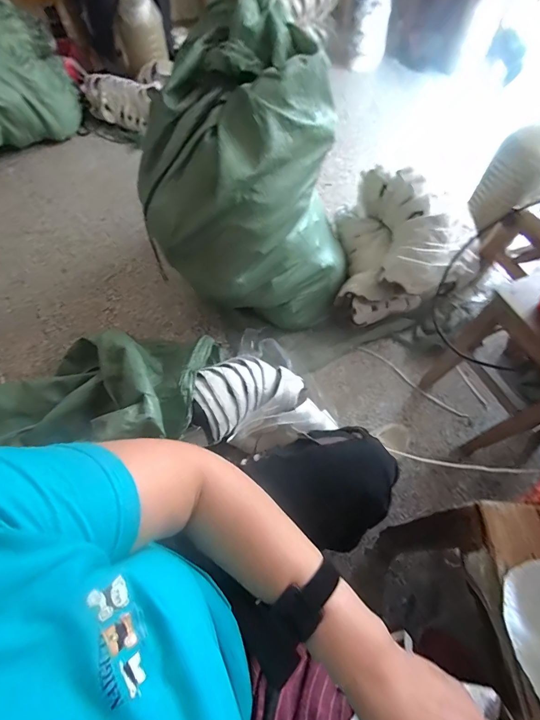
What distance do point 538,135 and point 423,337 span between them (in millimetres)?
599

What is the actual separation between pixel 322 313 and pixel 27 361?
88.7cm

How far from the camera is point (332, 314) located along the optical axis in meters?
1.068

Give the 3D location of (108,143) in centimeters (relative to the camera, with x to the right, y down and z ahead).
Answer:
(-71.8, -96.8, 160.3)

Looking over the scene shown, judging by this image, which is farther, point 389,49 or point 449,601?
point 389,49

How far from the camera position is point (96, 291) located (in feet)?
3.945

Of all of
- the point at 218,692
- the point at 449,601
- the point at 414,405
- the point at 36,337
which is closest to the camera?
the point at 218,692

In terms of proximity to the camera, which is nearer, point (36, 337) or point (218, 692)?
point (218, 692)

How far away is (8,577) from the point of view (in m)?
0.167

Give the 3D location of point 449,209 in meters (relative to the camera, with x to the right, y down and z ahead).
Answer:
(0.463, -0.389, 0.935)

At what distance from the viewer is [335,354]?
105.1 centimetres

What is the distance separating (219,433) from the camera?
844 mm

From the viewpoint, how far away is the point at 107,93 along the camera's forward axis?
5.458 ft

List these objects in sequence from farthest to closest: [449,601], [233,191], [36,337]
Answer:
[36,337] > [233,191] > [449,601]

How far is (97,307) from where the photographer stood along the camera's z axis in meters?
1.152

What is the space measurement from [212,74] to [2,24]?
1256mm

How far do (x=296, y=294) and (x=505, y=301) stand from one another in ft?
1.612

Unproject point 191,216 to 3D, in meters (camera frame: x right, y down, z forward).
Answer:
(-0.163, -0.301, 0.754)

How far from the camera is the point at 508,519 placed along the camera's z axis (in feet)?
1.339

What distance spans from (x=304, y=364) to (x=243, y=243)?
38.7 cm

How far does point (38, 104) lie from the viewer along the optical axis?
152.4 centimetres

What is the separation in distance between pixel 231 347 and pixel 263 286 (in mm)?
240
